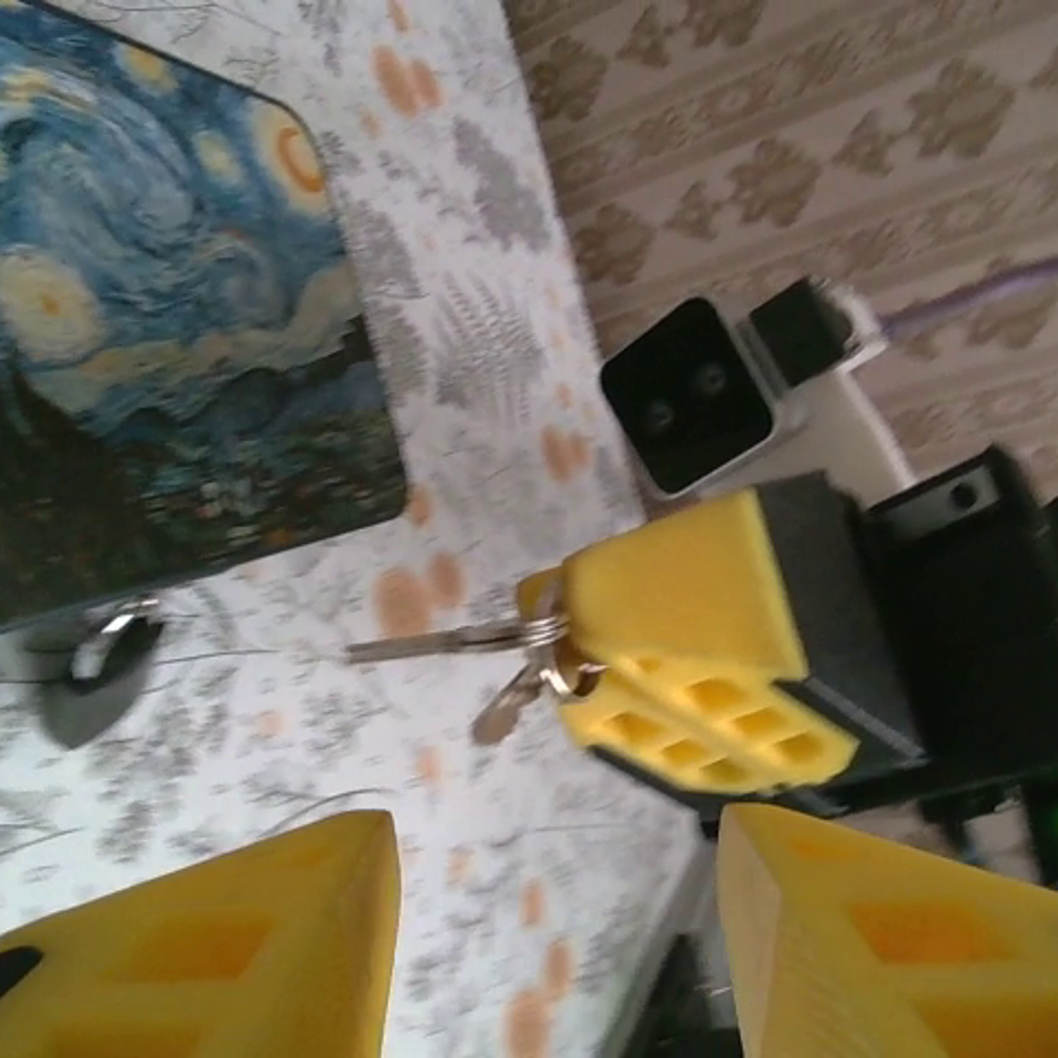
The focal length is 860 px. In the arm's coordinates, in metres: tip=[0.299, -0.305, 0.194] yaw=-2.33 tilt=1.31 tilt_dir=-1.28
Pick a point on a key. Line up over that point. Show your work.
Key: at (543, 629)
Spot straight below the gripper: left of the image
Gap right in the image ≈ 0.022 m
Gap up in the image ≈ 0.038 m
Image right, in the arm's axes = (cos(yaw), sin(yaw)) = (cos(-2.33), sin(-2.33)) = (-0.688, -0.725)
Image up, in the arm's axes = (-sin(yaw), cos(yaw)) = (0.725, -0.688)
Move = gap right × image right + gap up × image up = 0.022 × (-0.688, -0.725) + 0.038 × (0.725, -0.688) = (0.012, -0.042) m
New position = tip + move = (0.299, -0.305) + (0.012, -0.042) = (0.311, -0.347) m
Length of the move = √(0.012² + (-0.042)²) = 0.044 m
Lined up to begin with (within 0.02 m)? 0.044 ≥ 0.02, so no
